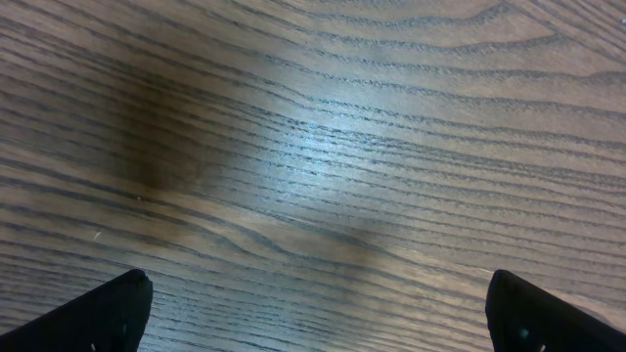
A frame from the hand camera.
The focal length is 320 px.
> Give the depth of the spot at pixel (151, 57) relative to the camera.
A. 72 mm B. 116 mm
B
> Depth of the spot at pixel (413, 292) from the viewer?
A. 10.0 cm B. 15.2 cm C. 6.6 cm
B
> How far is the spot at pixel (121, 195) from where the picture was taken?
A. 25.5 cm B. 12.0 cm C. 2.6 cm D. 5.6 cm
B
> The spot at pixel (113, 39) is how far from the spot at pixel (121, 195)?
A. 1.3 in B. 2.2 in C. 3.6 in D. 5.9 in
B
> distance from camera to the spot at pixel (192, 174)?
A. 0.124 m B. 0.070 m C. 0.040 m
A
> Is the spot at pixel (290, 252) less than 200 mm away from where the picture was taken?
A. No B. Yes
B
